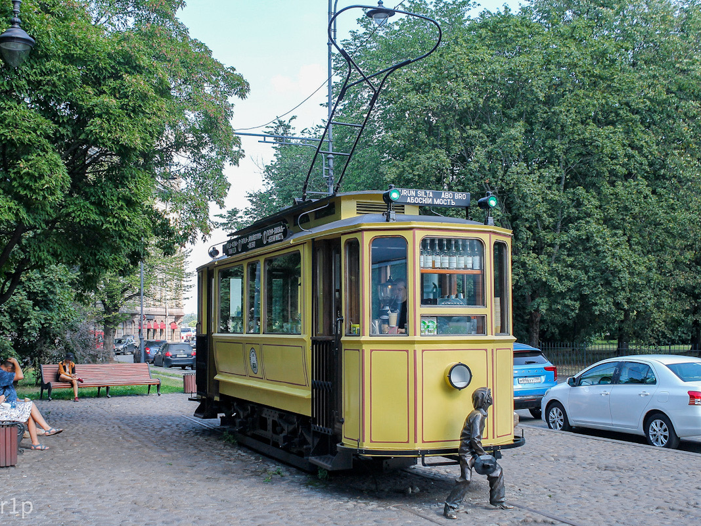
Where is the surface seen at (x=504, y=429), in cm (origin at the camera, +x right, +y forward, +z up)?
(164, 769, -177)

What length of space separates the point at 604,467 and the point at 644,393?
2125mm

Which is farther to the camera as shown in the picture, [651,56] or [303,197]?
[651,56]

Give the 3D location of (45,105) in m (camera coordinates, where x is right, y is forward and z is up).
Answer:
(-4.35, 10.28, 2.25)

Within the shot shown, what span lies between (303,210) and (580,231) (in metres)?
18.2

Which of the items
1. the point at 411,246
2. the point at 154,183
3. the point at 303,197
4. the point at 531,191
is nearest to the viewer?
the point at 411,246

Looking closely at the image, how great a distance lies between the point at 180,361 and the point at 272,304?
1201 inches

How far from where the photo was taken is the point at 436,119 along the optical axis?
2730cm

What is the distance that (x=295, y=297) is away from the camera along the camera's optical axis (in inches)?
347

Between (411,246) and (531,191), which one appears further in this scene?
(531,191)

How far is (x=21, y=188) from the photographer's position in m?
9.37

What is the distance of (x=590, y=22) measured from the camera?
27758 millimetres

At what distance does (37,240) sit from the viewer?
34.3 ft

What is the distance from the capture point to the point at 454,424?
7.33m

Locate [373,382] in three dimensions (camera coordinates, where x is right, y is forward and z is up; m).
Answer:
(0.23, 7.32, -1.21)

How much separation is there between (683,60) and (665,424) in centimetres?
2054

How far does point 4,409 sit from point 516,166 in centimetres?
1952

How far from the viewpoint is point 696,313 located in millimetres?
29161

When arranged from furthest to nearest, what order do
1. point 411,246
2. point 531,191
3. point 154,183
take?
1. point 531,191
2. point 154,183
3. point 411,246

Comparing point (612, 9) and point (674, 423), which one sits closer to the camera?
point (674, 423)

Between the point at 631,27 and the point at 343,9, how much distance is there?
863 inches

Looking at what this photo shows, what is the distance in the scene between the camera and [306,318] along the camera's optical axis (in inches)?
335

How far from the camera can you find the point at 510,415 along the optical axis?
776 centimetres
